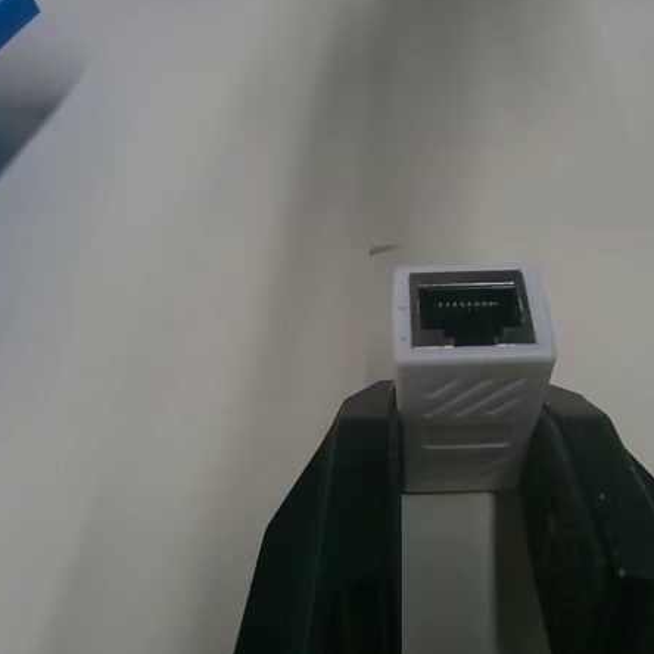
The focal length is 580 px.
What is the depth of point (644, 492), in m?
0.066
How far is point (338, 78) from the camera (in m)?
0.173
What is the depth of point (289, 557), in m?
0.062
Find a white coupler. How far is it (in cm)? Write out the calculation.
Position in the image: (472, 358)
Opposite edges: (396, 380), (548, 380)
Size in the image = 548 - 396 = 152 px
Real size ≈ 2.0 cm
Distance = focal length · real size / size in the image = 580 · 2.0 / 152 = 7.6 cm
